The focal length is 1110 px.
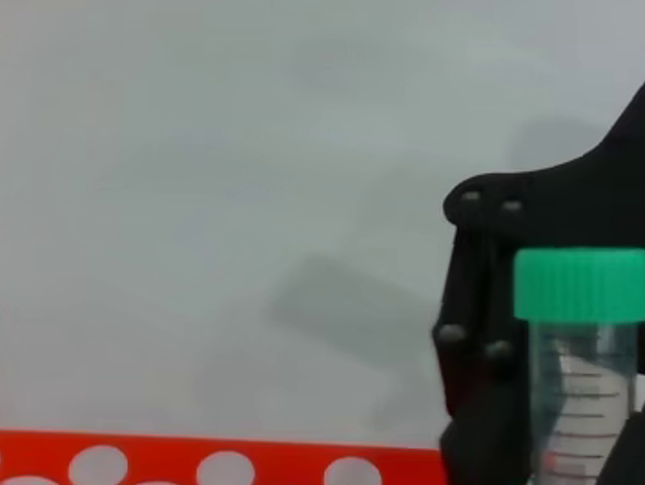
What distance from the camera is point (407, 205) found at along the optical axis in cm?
53.4

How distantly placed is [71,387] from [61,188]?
129 millimetres

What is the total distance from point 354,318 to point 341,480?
88 millimetres

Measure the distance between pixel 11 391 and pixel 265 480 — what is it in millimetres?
155

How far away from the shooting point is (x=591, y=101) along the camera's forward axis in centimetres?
60.6

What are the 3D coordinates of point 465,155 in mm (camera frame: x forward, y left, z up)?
(565, -73, 44)

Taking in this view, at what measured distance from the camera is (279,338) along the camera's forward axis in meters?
0.464

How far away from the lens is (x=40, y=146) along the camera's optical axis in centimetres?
55.9

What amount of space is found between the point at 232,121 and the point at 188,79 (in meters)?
0.048

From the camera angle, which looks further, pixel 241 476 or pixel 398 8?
pixel 398 8

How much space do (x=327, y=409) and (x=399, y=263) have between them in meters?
0.093

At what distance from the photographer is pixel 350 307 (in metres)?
0.480

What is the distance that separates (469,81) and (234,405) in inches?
10.49

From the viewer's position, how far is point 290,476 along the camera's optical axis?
0.325 m

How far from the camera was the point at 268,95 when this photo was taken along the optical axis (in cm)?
60.2

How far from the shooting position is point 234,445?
1.086 feet

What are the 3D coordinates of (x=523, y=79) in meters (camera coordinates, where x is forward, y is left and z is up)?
(0.622, -0.113, 0.092)

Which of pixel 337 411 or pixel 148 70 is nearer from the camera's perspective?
pixel 337 411

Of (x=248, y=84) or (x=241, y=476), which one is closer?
(x=241, y=476)

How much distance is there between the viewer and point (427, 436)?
42.7 cm

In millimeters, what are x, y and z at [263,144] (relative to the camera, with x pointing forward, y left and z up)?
(567, 30, 50)
